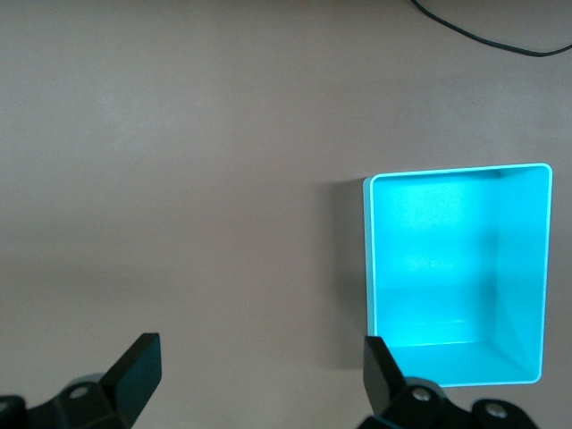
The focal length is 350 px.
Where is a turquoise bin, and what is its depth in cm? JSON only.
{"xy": [458, 237], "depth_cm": 56.5}
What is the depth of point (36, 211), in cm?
56.9
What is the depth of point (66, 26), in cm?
52.3
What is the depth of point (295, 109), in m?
0.538
